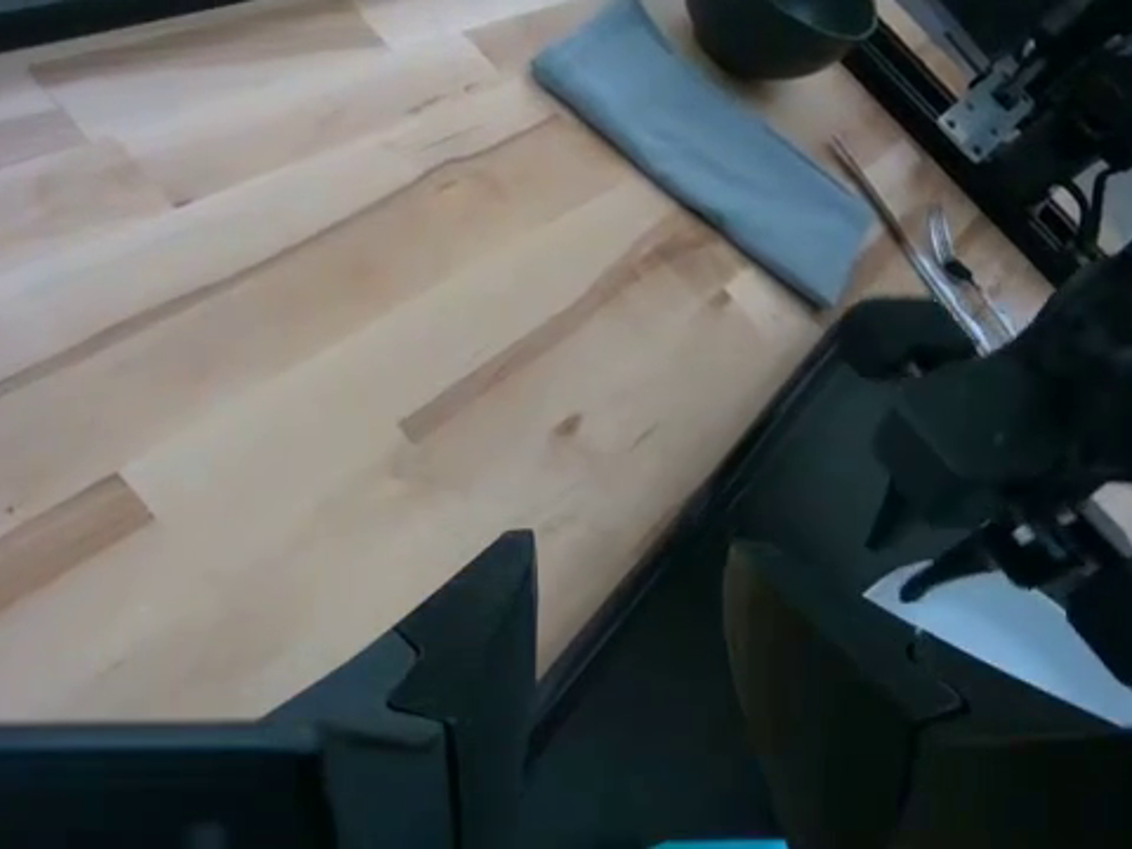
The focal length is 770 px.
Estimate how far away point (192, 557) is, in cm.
27.4
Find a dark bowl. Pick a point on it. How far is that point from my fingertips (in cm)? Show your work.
Where the fingertips would meet: at (633, 566), depth ≈ 11.0 cm
Dark bowl: at (774, 38), depth ≈ 51.5 cm
Ahead = object depth - fingertip depth = 51.5 - 11.0 = 40.5 cm
Right of the fingertips ≈ 13.4 cm
Down from the fingertips ≈ -28.7 cm
Total distance = √(ahead² + right² + down²) = √(40.5² + 13.4² + (-28.7)²) = 51.4 cm
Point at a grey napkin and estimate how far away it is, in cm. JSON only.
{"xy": [706, 149], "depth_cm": 50.2}
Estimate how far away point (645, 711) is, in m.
0.318
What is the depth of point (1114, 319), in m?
0.256
